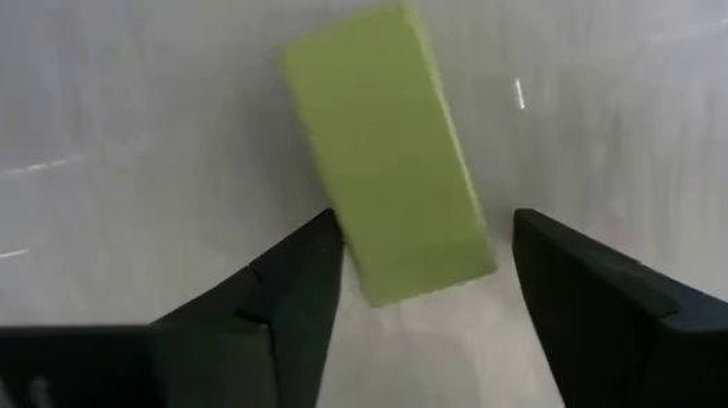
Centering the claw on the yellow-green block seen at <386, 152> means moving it 12mm left and 24mm up.
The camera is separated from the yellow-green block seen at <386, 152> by 93mm.
